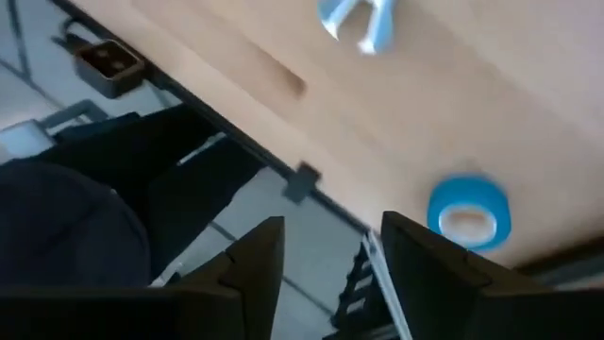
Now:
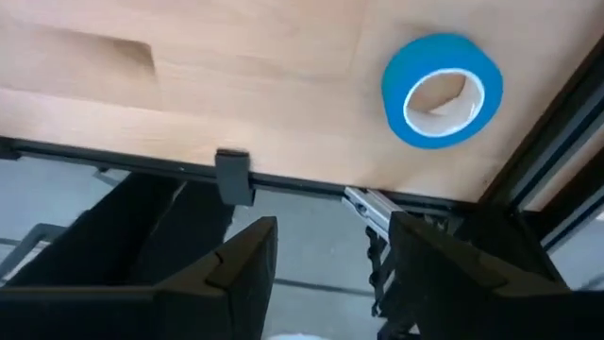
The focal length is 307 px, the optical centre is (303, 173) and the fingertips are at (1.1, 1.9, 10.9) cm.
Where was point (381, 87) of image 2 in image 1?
[431, 194]
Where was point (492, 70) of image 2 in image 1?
[506, 220]
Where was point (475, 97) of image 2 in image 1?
[487, 231]
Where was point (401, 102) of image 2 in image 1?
[440, 209]
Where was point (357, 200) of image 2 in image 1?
[373, 243]
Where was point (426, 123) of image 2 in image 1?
[448, 228]
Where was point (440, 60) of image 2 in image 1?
[478, 200]
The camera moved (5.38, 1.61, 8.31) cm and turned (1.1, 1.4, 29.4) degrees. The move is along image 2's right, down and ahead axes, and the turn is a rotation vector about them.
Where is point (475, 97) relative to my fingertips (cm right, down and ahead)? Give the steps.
Match in image 1: (487, 231)
Lens distortion: small
Without the rotation = (487, 231) rotated by (-1.1, -1.4, -29.4) degrees = (483, 141)
Shift in y = 141 − 97 = 44 px
Pixels from centre = 141 − 173 = -32 px
Depth = (focal length × move down − pixels from centre × move ahead) ÷ shift = (307 × 1.61 − (-32) × 8.31) ÷ 44 = (494.27 − (-265.92)) ÷ 44 = 760.19 ÷ 44 = 17.3 cm
Right of the camera = (x − centre x) × depth ÷ focal length = (475 − 303) × 17.3 ÷ 307 = 9.7 cm
Down from the camera = (y − centre y) × depth ÷ focal length = (97 − 173) × 17.3 ÷ 307 = -4.3 cm
Offset = (right, down, depth) − fingertips = (9.7, -4.3, 17.3) − (1.1, 1.9, 10.9) = (8.6, -6.2, 6.4) cm
If I closed now, would that point be between the fingertips? no
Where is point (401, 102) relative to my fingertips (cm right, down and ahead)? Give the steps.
Match in image 1: (440, 209)
Lens distortion: small
Without the rotation = (440, 209) rotated by (-1.1, -1.4, -29.4) degrees = (433, 145)
Shift in y = 145 − 102 = 43 px
Pixels from centre = 145 − 173 = -28 px
Depth = (focal length × move down − pixels from centre × move ahead) ÷ shift = (307 × 1.61 − (-28) × 8.31) ÷ 43 = (494.27 − (-232.68)) ÷ 43 = 726.95 ÷ 43 = 16.9 cm
Right of the camera = (x − centre x) × depth ÷ focal length = (401 − 303) × 16.9 ÷ 307 = 5.4 cm
Down from the camera = (y − centre y) × depth ÷ focal length = (102 − 173) × 16.9 ÷ 307 = -3.9 cm
Offset = (right, down, depth) − fingertips = (5.4, -3.9, 16.9) − (1.1, 1.9, 10.9) = (4.3, -5.8, 6.0) cm
If I closed now, would that point be between the fingertips? no
